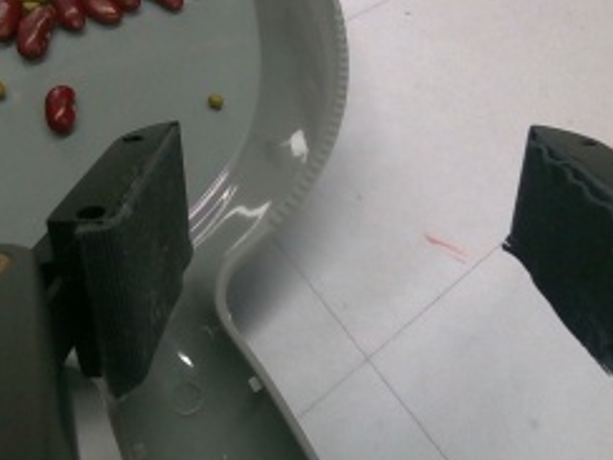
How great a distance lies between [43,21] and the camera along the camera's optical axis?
16.1cm

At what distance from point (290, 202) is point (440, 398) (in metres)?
0.066

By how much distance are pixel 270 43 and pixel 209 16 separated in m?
0.022

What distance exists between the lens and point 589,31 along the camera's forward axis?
209 mm

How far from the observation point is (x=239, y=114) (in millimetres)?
165

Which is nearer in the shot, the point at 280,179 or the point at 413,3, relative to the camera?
the point at 280,179

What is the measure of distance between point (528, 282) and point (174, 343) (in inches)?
4.00

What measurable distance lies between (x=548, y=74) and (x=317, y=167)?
0.101 meters

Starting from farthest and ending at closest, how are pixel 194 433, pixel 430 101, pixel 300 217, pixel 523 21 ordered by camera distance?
pixel 523 21
pixel 430 101
pixel 300 217
pixel 194 433

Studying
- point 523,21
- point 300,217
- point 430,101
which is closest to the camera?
point 300,217

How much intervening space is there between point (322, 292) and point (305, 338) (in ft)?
0.043

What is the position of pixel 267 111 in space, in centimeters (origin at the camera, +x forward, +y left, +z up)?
(16.7, 1.2, 3.6)

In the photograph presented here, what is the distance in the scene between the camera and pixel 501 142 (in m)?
0.179

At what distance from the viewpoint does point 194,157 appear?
0.514 feet

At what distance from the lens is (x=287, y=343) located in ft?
0.460

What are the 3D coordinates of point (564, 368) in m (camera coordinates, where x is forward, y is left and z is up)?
(0.151, -0.072, -0.038)

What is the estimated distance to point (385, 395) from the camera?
139 millimetres

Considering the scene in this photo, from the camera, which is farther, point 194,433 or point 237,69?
point 237,69

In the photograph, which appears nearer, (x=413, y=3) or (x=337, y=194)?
(x=337, y=194)

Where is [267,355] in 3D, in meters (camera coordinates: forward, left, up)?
(0.138, 0.010, -0.031)

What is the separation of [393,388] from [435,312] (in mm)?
25

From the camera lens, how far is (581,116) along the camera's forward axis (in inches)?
7.50

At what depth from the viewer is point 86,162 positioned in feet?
0.490
